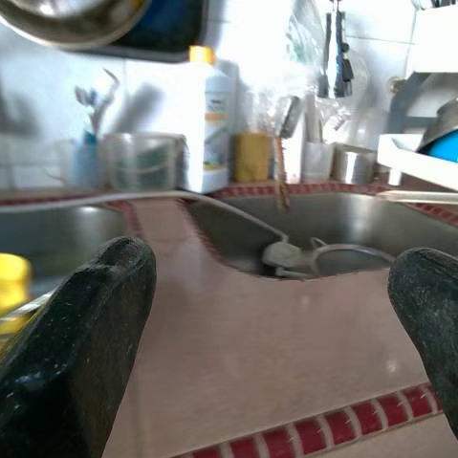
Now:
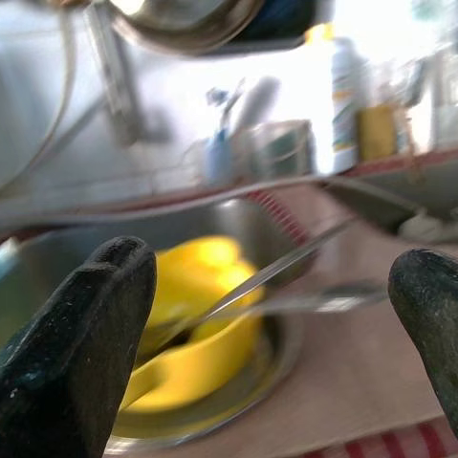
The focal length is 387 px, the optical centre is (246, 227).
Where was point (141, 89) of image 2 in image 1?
[2, 73]
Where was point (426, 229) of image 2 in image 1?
[287, 255]
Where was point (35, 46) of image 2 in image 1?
out of view
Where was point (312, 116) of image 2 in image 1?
[185, 132]
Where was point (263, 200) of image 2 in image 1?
[125, 211]
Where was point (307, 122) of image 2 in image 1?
[182, 138]
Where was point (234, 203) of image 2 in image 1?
[96, 210]
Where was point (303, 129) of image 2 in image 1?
[176, 144]
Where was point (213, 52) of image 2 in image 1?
[90, 51]
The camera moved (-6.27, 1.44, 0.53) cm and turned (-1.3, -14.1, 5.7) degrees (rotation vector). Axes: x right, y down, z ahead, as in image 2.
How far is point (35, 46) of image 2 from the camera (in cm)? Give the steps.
Match in image 1: out of view, so can't triangulate
Estimated depth ≈ 58.4 cm
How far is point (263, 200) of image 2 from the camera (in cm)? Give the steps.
Match in image 1: (125, 211)
Lens distortion: small
Without the rotation = (125, 211) rotated by (1.3, 14.1, -5.7) degrees = (222, 210)
Parallax in x = 222 - 263 = -41 px
Pixels from centre = 222 - 246 = -24 px
Depth = (focal length * move right - pixels from centre * move ahead) / parallax = (387 * (-6.27) - (-24) * 0.53) / (-41) = (-2426.49 - (-12.72)) / (-41) = -2413.77 / (-41) = 58.9 cm
